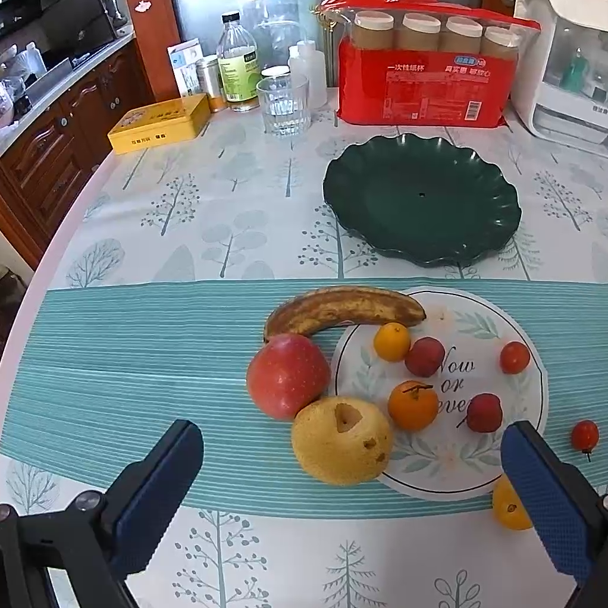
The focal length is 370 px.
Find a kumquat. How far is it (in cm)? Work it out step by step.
Location: (391, 341)
Opposite edges: (386, 360), (398, 323)
Size in the image = sqrt((398 - 386)^2 + (360 - 323)^2) = 39 px
Actual size: about 3.3 cm
Depth = focal length * actual size / size in the image = 370 * 3.3 / 39 = 31.3 cm
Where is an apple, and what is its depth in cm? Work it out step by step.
Location: (287, 376)
Opposite edges: (256, 406), (317, 346)
Size in the image = sqrt((317 - 256)^2 + (406 - 346)^2) = 86 px
Actual size: about 6.4 cm
Depth = focal length * actual size / size in the image = 370 * 6.4 / 86 = 27.5 cm
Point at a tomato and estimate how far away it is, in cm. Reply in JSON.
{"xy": [514, 357], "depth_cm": 29.9}
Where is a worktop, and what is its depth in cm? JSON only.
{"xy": [254, 567], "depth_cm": 23.1}
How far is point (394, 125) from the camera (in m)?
0.535
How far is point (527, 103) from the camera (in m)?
0.499
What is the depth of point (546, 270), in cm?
37.7
